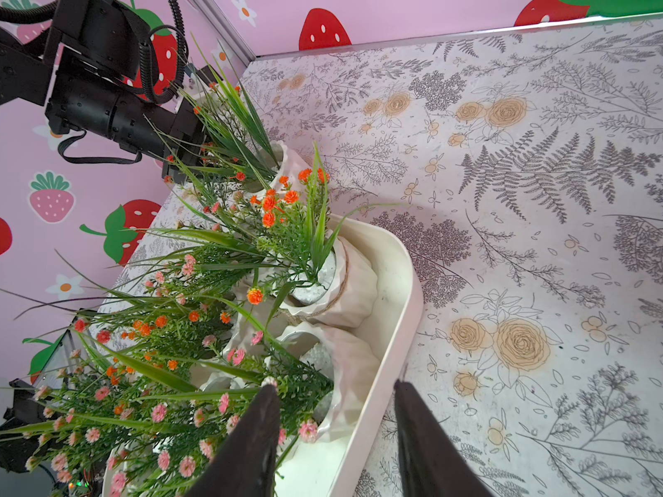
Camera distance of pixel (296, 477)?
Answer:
286 mm
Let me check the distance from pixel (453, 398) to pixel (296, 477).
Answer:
175 mm
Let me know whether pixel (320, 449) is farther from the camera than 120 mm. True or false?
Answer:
true
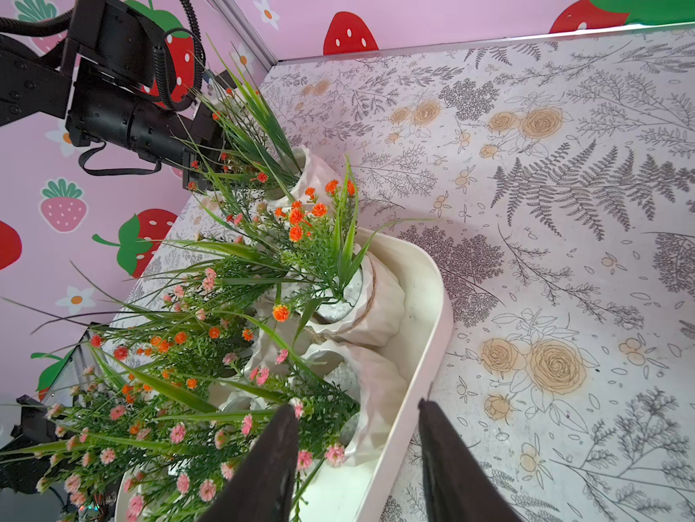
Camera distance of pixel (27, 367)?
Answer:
635 mm
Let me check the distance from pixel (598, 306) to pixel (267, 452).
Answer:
274 mm
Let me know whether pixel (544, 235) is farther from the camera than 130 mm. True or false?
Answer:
true
